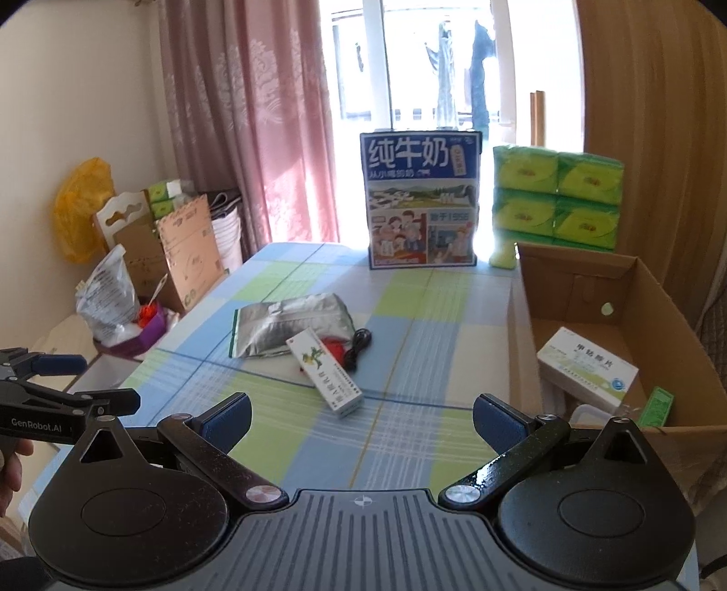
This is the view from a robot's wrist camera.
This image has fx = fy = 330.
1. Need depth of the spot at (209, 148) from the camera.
approximately 162.2 cm
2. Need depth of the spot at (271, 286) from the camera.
approximately 67.7 cm
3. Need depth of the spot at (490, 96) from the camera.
approximately 164.9 cm
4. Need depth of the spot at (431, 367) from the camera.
approximately 44.9 cm
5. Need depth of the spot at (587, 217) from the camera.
approximately 51.6 cm
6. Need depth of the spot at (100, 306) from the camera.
approximately 97.5 cm
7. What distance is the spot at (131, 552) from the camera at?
approximately 3.4 cm
